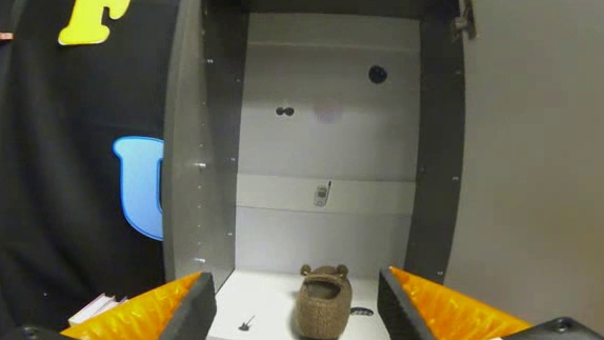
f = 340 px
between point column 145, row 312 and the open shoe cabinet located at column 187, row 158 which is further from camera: the open shoe cabinet located at column 187, row 158
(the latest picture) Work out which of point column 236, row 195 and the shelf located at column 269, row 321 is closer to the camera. the shelf located at column 269, row 321
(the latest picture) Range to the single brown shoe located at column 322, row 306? 40.2 centimetres
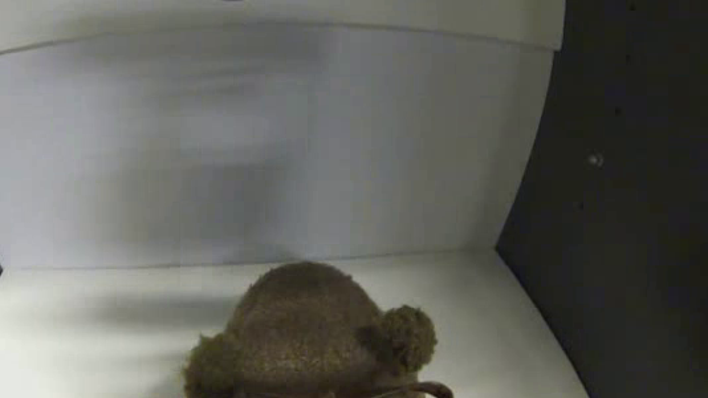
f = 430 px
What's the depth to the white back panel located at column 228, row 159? 20.9 centimetres
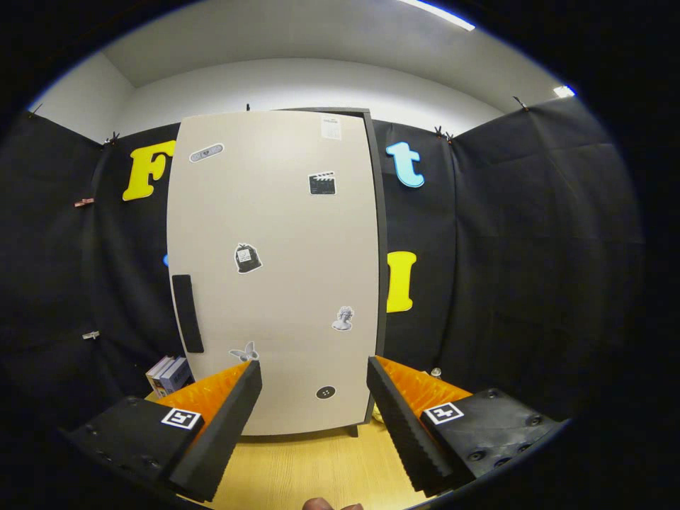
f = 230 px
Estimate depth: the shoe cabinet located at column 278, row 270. 32.0 centimetres
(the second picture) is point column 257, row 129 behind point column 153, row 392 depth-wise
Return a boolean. true
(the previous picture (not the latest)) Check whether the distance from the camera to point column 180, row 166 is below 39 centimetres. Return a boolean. true
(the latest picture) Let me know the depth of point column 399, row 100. 98.9 centimetres
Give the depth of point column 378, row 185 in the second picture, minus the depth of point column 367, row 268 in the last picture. -13.2 centimetres
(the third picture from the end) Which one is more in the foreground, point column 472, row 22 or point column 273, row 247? point column 472, row 22
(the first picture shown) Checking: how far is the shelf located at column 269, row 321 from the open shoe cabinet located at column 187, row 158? 29.2 centimetres
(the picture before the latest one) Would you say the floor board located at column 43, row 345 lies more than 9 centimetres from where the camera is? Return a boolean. true
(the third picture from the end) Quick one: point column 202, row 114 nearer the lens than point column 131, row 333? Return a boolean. false
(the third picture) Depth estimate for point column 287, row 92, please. 86.7 centimetres
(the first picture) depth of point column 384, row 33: 61.9 centimetres
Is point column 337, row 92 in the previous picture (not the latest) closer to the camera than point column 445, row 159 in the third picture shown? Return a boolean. true
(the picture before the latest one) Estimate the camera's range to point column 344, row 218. 24.6 centimetres
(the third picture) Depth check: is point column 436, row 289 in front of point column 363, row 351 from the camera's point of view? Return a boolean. false
